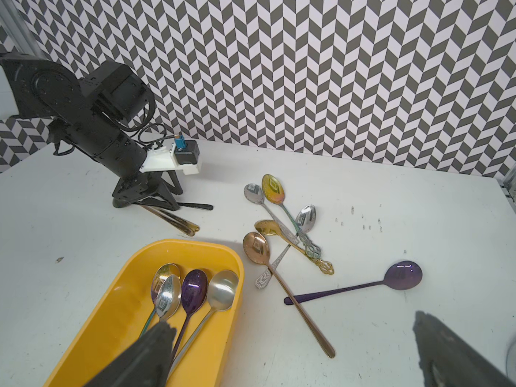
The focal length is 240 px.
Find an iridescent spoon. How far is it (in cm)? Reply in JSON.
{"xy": [274, 192], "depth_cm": 49.7}
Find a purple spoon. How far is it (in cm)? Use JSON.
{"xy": [403, 275], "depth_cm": 37.3}
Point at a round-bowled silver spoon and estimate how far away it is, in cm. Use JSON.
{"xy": [306, 218], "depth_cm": 45.5}
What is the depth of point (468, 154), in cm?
52.9
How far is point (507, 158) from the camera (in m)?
0.514
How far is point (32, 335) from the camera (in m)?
0.323
